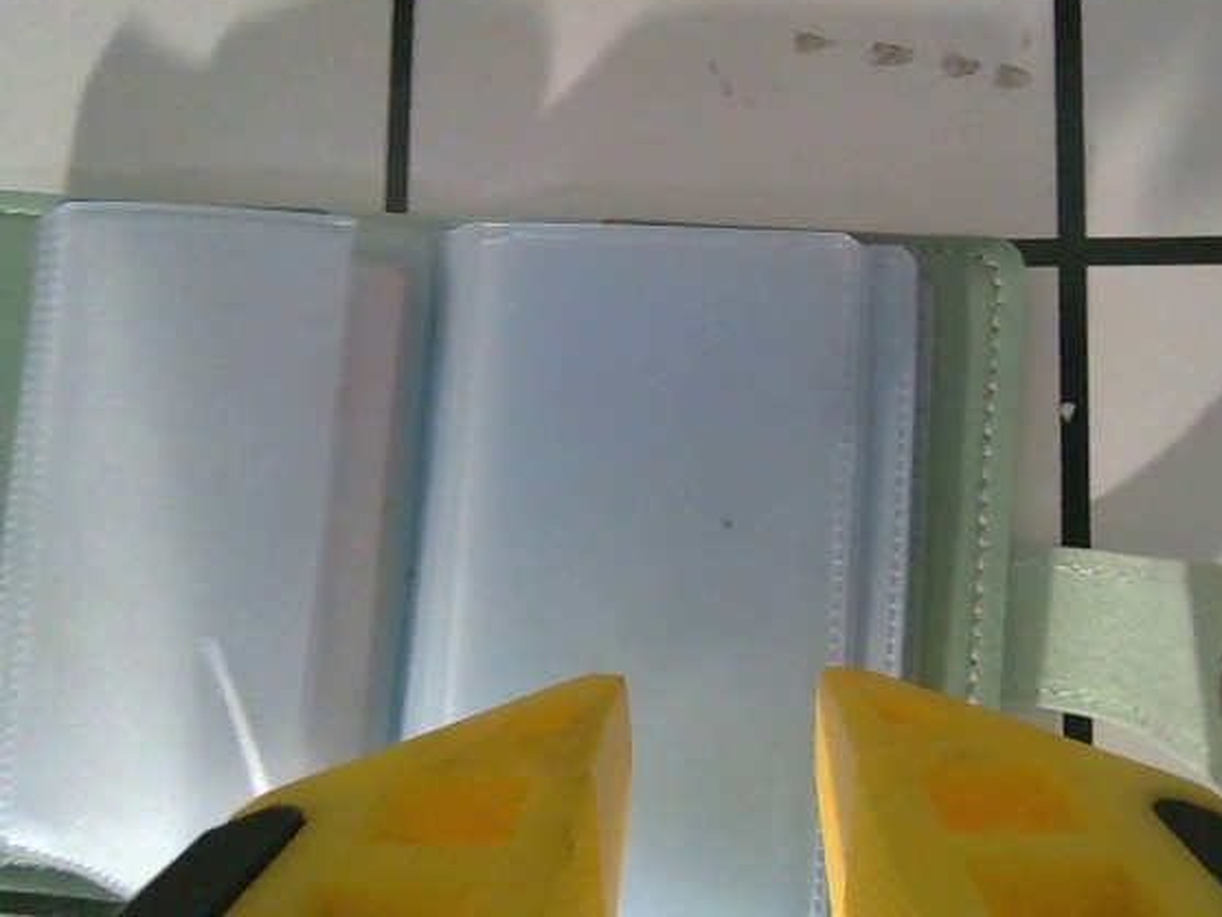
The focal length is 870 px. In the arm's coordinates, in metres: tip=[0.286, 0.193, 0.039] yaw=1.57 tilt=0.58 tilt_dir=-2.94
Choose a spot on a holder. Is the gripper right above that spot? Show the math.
Holder: pixel (661, 479)
Going straight down, the gripper lands at: (741, 677)
Offset right in the image ~ -0.011 m
Offset up in the image ~ 0.026 m
Image right, in the arm's axes = (cos(yaw), sin(yaw)) = (cos(1.57), sin(1.57)) = (0.001, 1.000)
Image up, in the arm's axes = (-sin(yaw), cos(yaw)) = (-1.000, 0.001)
Move = offset right * image right + offset up * image up = -0.011 * (0.001, 1.000) + 0.026 * (-1.000, 0.001) = (-0.026, -0.011) m
New position = tip + move = (0.286, 0.193) + (-0.026, -0.011) = (0.260, 0.182) m
Length of the move = sqrt((-0.026)**2 + (-0.011)**2) = 0.028 m
Lined up (within 0.02 m)? 0.028 >= 0.02, so no
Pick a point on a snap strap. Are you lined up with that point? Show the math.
Snap strap: pixel (1163, 665)
Going straight down, the gripper lands at: (741, 677)
Offset right in the image ~ 0.056 m
Offset up in the image ~ 0.000 m
Image right, in the arm's axes = (cos(yaw), sin(yaw)) = (cos(1.57), sin(1.57)) = (0.001, 1.000)
Image up, in the arm's axes = (-sin(yaw), cos(yaw)) = (-1.000, 0.001)
Move = offset right * image right + offset up * image up = 0.056 * (0.001, 1.000) + 0.000 * (-1.000, 0.001) = (0.000, 0.056) m
New position = tip + move = (0.286, 0.193) + (0.000, 0.056) = (0.286, 0.249) m
Length of the move = sqrt(0.000**2 + 0.056**2) = 0.056 m
Lined up (within 0.02 m)? 0.056 >= 0.02, so no
